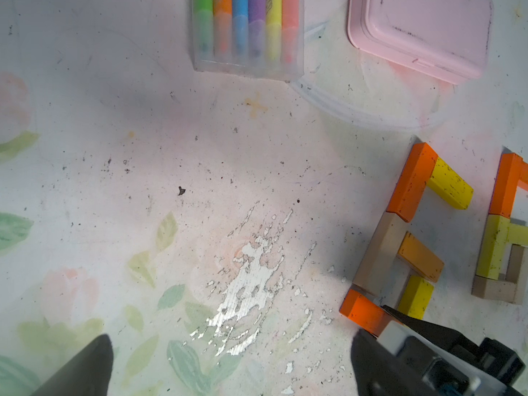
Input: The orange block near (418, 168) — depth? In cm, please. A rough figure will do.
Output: ~29 centimetres
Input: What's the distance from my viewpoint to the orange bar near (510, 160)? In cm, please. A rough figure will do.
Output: ~36 centimetres
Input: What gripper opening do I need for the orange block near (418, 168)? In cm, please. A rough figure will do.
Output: ~3 centimetres
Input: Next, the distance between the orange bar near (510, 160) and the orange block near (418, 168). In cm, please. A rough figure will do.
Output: ~21 centimetres
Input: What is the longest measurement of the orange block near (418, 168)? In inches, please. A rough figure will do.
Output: ~3 inches
